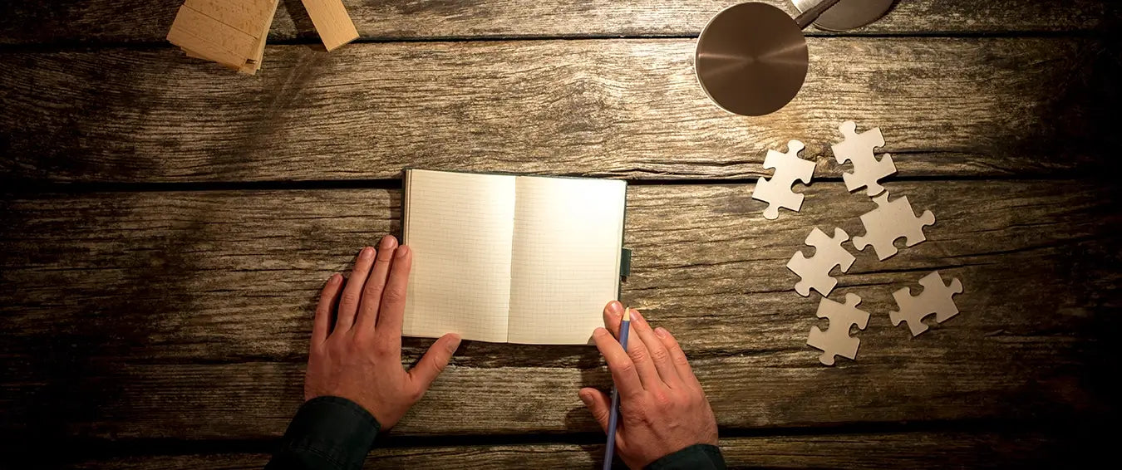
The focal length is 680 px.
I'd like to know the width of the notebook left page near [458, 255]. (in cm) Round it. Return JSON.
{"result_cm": 8}
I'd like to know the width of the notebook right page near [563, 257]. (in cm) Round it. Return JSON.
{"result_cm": 9}
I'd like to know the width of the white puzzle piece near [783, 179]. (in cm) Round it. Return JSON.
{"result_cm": 4}
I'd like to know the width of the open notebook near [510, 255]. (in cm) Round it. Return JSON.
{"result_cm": 17}
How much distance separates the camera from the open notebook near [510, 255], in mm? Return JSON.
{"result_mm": 580}
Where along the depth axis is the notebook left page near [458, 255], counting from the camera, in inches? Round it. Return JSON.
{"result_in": 23}
